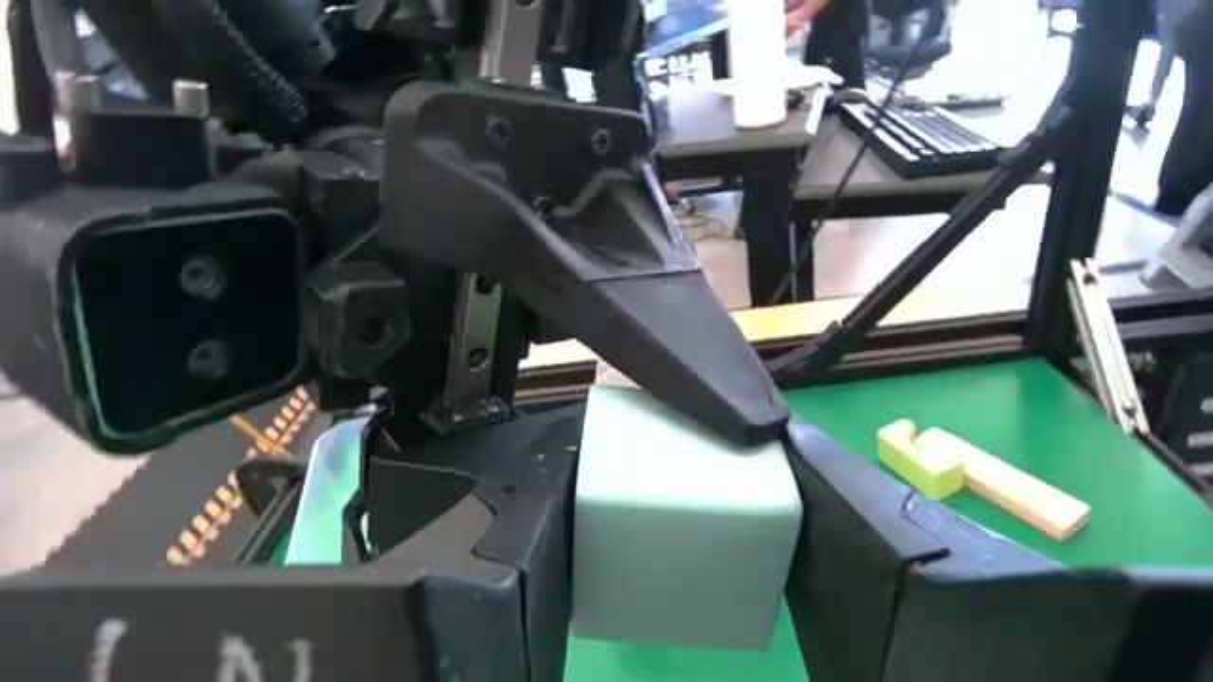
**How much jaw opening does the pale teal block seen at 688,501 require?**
The width across the pale teal block seen at 688,501 works out to 3.1 cm.

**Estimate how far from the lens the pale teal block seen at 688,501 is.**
From where the picture was taken, the pale teal block seen at 688,501 is about 8.5 cm away.

